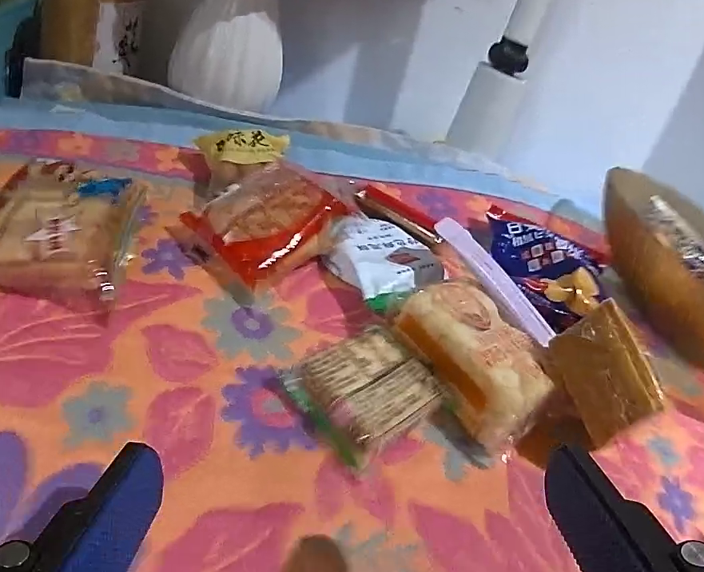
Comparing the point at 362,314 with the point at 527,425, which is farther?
the point at 362,314

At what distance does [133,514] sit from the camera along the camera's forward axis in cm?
8.7

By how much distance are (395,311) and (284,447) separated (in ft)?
0.274

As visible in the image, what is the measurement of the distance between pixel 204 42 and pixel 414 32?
20.5 centimetres

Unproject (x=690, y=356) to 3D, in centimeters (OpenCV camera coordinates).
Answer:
(25.1, 4.9, 30.0)

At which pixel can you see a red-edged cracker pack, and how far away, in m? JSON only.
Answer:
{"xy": [264, 228], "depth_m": 0.236}

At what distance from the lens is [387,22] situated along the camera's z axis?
42.1 centimetres

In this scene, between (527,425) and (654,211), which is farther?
(654,211)

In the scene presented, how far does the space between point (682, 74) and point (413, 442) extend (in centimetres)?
55.8

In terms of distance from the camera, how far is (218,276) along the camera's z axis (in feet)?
0.795

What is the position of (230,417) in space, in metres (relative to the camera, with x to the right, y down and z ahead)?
(-0.047, 0.050, 0.180)

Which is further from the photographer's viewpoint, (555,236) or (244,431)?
(555,236)

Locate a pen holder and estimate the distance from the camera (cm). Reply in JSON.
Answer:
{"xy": [93, 20], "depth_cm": 30.9}

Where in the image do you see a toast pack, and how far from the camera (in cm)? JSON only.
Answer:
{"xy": [49, 244], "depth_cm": 17.9}

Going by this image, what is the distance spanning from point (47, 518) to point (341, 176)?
0.298 meters

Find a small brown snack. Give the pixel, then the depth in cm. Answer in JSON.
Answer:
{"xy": [609, 375], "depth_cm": 18.5}

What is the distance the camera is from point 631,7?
0.409m

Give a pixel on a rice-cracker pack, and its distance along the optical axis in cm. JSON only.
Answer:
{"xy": [472, 363], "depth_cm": 19.8}

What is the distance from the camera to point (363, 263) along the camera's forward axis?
0.253 m

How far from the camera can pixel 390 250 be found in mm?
272

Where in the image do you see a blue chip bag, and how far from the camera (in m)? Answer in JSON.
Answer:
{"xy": [552, 268], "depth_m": 0.292}

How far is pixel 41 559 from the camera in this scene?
59mm

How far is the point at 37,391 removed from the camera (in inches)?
6.20
